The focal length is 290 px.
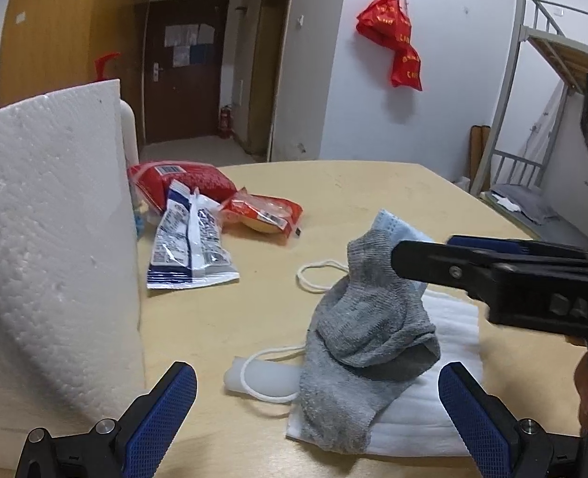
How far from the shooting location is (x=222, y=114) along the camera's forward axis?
3.581 m

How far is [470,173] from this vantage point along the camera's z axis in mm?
2141

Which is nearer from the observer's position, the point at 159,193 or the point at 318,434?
the point at 318,434

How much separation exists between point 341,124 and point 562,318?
1689mm

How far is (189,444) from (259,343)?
8.3 centimetres

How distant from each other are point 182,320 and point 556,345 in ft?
1.128

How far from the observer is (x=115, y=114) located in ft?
0.489

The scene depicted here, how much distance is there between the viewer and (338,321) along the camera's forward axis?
0.151 meters

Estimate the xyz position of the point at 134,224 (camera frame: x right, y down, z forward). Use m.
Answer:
(-0.131, -0.016, 0.213)

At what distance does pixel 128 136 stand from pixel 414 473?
15.74 inches

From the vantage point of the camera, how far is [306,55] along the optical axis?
1604 millimetres

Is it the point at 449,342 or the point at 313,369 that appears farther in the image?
the point at 449,342

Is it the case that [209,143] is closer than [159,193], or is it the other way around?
[159,193]

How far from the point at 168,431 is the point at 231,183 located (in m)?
0.288

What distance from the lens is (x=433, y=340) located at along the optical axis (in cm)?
13.7

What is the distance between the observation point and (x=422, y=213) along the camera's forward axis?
385 millimetres

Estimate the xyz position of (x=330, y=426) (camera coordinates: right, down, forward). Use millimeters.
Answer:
(16, 84, 111)

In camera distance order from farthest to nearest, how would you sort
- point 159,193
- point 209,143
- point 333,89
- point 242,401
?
point 209,143 > point 333,89 > point 159,193 > point 242,401

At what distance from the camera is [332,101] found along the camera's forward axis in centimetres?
149.0

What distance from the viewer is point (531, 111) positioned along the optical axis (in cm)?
156.5

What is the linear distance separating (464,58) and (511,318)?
2.326m

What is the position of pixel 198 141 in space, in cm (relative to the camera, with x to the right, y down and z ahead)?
(-125.2, -130.0, 352.9)

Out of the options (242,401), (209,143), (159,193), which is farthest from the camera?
(209,143)
